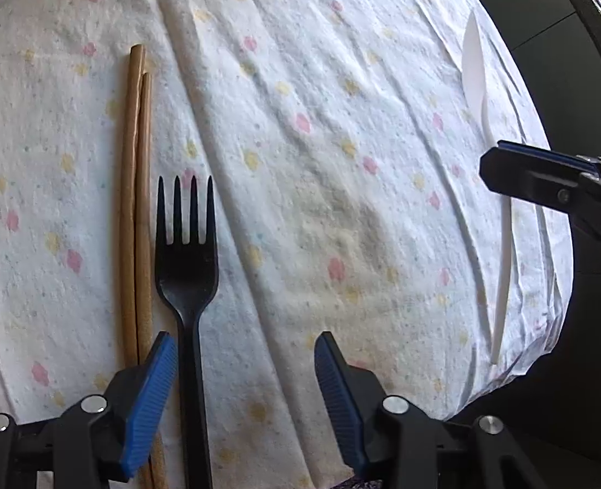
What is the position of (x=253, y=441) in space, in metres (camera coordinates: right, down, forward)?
(-0.019, 0.092, 0.138)

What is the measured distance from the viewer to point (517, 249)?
0.661 ft

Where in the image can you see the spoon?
[475, 79]

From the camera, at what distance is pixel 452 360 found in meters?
0.18

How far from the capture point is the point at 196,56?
13.9 cm

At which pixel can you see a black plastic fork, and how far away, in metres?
[189,281], 0.132 metres

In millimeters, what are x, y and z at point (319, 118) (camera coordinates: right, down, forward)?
(11, -61, 158)

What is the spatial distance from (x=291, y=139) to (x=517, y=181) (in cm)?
10.3

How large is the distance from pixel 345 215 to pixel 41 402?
0.556 ft

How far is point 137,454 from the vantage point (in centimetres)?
6.3

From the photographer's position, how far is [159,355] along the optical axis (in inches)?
3.80

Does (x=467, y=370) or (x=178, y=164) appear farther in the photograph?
(x=467, y=370)

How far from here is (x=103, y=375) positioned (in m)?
0.12

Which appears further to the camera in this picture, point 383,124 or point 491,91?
point 491,91

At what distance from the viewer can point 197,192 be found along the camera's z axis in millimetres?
137

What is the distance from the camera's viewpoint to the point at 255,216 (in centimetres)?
14.4

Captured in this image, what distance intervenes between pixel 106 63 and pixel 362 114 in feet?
0.43

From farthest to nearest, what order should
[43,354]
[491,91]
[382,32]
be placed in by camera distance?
1. [491,91]
2. [382,32]
3. [43,354]

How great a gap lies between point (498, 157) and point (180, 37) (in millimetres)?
156
